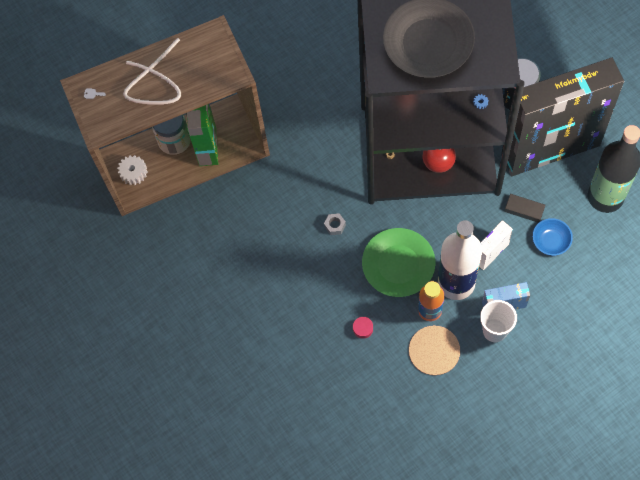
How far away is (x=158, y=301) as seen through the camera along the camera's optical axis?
102.97 inches

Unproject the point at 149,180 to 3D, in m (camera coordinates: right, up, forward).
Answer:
(-0.360, 0.125, 2.703)

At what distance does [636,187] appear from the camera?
2656 mm

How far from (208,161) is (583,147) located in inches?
30.81

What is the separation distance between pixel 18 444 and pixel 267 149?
0.78 meters

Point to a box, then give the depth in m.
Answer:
[564,115], 2.474 m

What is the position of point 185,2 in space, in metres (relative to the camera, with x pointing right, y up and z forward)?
(-0.301, 0.531, 2.865)

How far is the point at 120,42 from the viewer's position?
111.65 inches

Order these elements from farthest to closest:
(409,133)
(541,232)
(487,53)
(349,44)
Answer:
(349,44) → (541,232) → (409,133) → (487,53)

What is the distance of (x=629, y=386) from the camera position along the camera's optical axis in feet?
8.23

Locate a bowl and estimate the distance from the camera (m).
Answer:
(552,236), 2.622 m

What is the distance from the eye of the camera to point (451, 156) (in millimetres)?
2627

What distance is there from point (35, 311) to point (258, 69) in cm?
70.7

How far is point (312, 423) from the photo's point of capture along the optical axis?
2510mm

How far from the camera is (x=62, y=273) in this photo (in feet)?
8.69

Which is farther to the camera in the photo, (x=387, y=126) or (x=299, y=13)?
(x=299, y=13)

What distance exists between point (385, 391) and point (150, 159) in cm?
70.5

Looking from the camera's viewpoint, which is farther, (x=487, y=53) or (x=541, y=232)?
(x=541, y=232)

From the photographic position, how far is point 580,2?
110.93 inches
